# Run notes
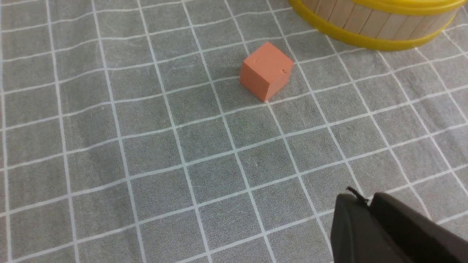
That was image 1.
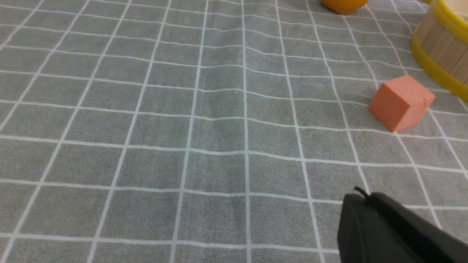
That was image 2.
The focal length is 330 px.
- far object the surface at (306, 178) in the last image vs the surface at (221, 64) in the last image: surface at (221, 64) in the last image
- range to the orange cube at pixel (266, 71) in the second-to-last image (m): 0.31
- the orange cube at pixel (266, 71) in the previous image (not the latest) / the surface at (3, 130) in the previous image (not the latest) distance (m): 0.24
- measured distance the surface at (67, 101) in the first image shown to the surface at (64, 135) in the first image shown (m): 0.04
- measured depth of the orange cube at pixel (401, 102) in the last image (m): 0.30
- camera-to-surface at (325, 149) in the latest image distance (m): 0.29
